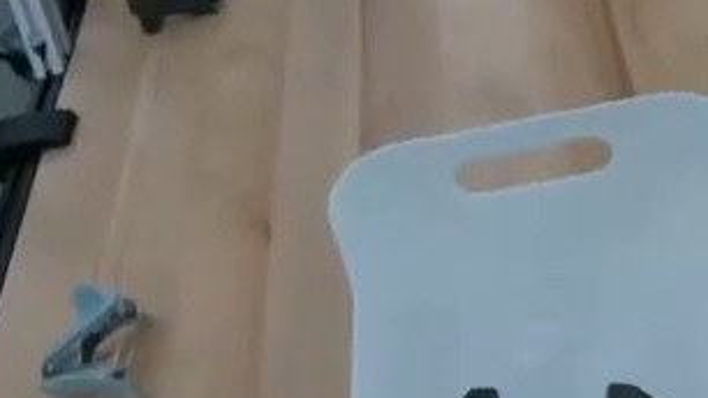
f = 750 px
So how far away from us is the surface at [366, 315] in this picture, in centimetres? Round it. -> 31
The surface at [632, 133] is how far from the surface at [544, 15], in centimetres? Round it. -> 17
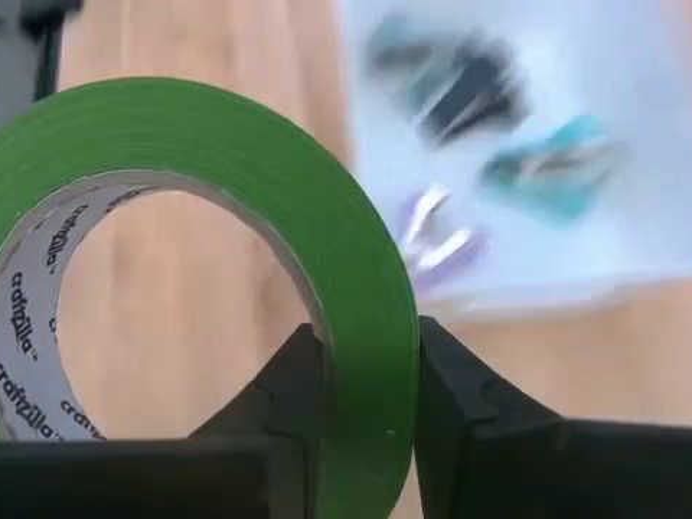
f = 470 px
So how far away from us is the surface at [583, 170] in this picture, in centimetres? Round it. -> 26
The surface at [307, 343] is how far from the surface at [114, 379], in centimetres? Round it. -> 21
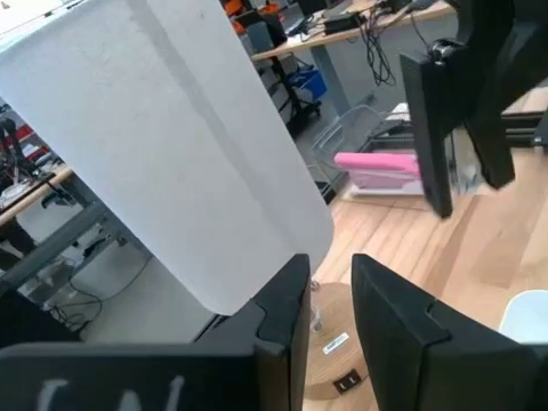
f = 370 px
So how far away from us is the surface at [321, 394] in this picture, in centimetres? Round it. -> 40
The surface at [145, 287] is how far from the surface at [509, 95], in centimetres? Round it. -> 243
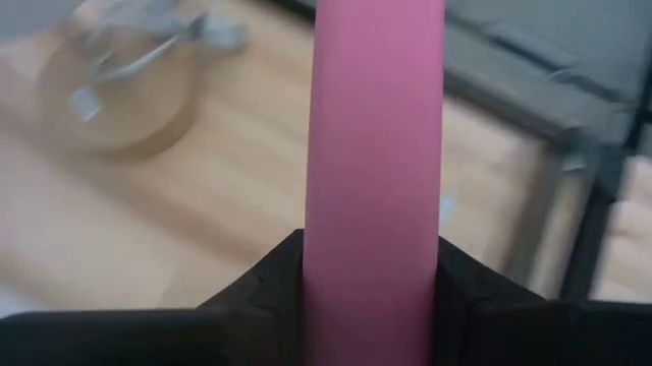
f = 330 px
So how far away from us is the surface at [295, 147] in this picture, in centimetres? Round it. -> 35
The surface at [64, 138] is how far from the surface at [214, 106], in centimetres? Round it. -> 14
